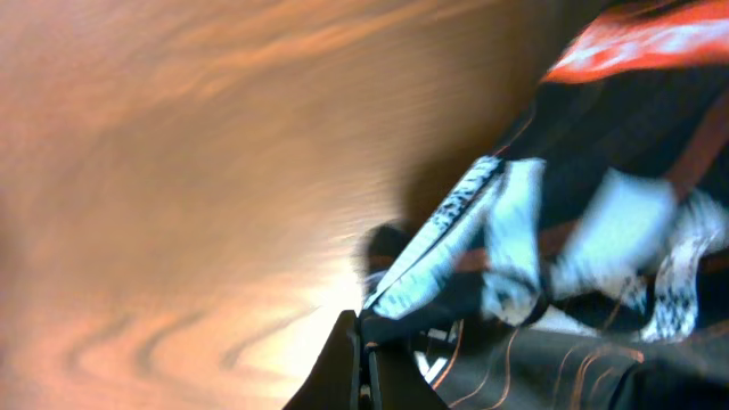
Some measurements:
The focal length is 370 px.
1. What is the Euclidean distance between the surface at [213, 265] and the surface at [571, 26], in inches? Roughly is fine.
Looks like 12 inches.
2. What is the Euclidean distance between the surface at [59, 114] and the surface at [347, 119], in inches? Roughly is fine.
Looks like 11 inches.
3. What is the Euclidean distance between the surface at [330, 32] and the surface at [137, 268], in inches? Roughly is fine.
Looks like 10 inches.
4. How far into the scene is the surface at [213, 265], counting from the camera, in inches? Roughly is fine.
Looks like 12 inches.
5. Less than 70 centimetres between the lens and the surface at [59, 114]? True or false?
True
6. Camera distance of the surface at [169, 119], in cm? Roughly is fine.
30 centimetres, roughly.
